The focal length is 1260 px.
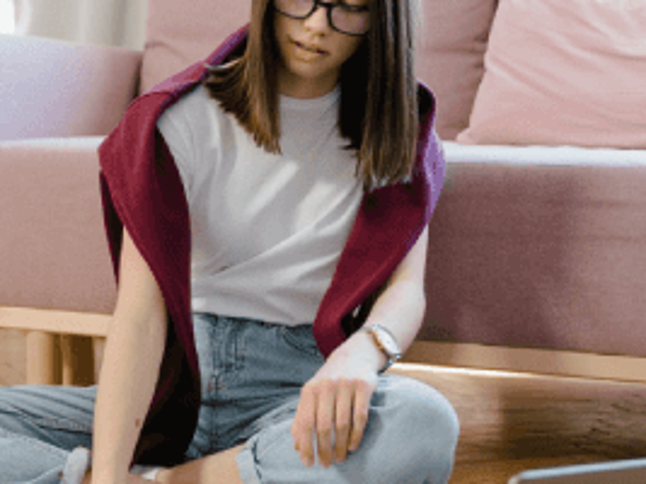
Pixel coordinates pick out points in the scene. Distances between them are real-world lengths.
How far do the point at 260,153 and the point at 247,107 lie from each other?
5 centimetres

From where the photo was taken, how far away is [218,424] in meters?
1.31

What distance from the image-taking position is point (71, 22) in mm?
2802

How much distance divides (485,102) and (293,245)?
2.50 feet

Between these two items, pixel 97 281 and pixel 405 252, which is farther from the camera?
pixel 97 281

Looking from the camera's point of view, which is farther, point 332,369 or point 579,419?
point 579,419

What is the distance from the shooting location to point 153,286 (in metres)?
1.22

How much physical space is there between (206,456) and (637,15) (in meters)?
1.04

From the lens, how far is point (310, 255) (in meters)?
1.32

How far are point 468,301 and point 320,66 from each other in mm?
431

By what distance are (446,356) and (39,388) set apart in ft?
1.70

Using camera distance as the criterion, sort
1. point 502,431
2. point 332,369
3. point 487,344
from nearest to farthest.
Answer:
point 332,369, point 487,344, point 502,431

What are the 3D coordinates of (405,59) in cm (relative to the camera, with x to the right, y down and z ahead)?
(8, -18, 126)

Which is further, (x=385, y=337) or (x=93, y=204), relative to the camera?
(x=93, y=204)

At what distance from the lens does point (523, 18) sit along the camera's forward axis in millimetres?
1995

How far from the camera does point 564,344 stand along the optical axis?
4.99 ft

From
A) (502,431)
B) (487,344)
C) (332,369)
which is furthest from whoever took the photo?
(502,431)

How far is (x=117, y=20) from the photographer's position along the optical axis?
2.78 m

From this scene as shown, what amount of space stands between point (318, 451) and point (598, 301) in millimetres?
500

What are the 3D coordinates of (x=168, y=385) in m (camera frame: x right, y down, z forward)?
(-0.16, 0.14, 1.25)

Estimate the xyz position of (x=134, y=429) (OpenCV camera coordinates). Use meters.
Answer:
(-0.18, 0.18, 1.18)

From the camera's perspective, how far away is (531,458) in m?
1.68

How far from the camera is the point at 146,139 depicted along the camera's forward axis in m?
1.24
